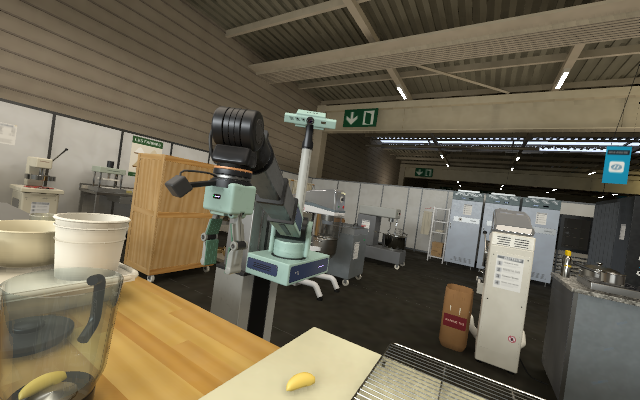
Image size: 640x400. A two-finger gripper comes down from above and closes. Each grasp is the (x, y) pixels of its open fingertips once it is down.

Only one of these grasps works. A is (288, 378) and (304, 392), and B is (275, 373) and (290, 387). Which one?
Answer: A

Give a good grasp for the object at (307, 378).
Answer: [[281, 391], [316, 377]]

